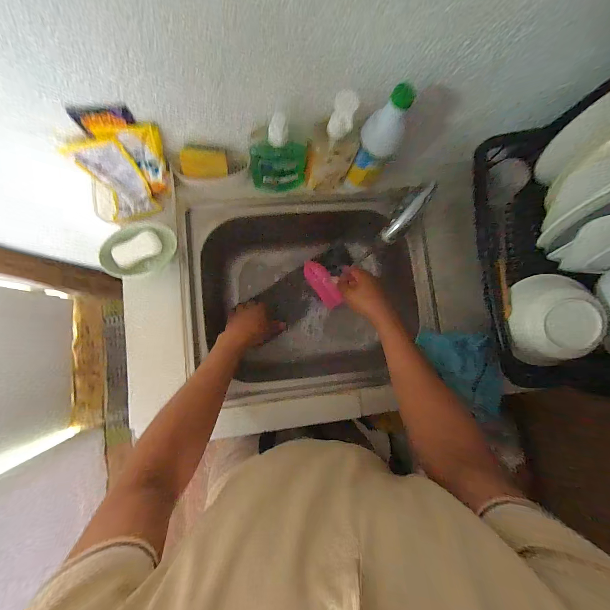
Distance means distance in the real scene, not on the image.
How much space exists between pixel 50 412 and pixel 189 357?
1.075 meters

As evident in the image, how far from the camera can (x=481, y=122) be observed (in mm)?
483

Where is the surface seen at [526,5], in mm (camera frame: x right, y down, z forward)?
(250, -337, 317)

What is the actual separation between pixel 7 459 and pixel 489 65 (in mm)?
1651

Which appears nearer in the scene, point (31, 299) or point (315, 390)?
point (315, 390)

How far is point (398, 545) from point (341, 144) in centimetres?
48.7

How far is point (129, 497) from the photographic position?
296mm

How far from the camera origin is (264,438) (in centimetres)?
52.6

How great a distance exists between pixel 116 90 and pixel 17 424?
49.52 inches

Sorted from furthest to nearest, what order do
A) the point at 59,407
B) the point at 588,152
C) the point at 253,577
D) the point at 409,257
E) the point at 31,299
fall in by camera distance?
the point at 59,407, the point at 31,299, the point at 409,257, the point at 588,152, the point at 253,577

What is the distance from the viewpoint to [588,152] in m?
0.380

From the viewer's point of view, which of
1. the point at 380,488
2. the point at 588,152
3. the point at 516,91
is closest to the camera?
the point at 380,488

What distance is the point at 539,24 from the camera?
0.337m

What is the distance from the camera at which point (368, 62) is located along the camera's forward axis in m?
0.362

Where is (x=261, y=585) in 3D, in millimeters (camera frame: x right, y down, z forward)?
(-27, 176, 176)

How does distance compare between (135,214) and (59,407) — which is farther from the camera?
(59,407)

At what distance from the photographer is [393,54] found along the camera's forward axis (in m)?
0.357

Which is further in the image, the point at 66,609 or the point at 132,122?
the point at 132,122

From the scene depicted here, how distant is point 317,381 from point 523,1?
58.4cm

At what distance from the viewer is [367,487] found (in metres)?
0.269

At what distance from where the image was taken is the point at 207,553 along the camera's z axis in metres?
0.205

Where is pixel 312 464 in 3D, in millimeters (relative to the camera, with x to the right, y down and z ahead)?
(9, 179, 315)

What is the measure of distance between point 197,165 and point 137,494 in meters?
0.481
